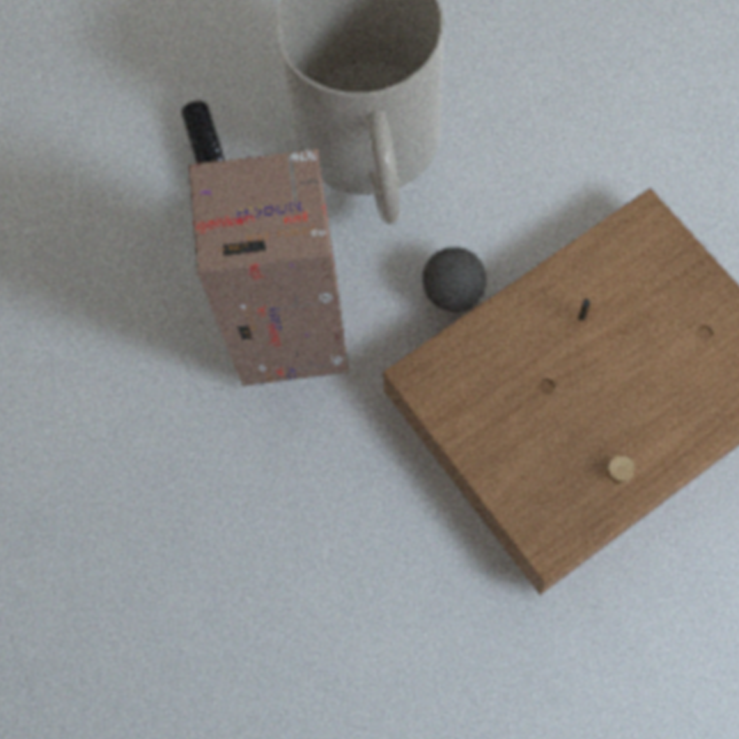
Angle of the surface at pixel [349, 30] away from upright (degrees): 0
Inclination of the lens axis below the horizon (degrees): 70
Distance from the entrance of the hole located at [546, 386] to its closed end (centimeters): 0.4
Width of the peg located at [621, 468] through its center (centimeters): 1.1
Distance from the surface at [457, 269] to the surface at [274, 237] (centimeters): 14.0
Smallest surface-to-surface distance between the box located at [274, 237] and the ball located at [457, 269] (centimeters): 4.2
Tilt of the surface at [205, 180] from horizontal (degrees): 0
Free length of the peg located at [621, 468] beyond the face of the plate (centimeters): 0.8
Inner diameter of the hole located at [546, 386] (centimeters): 0.8
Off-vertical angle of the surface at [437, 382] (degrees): 90
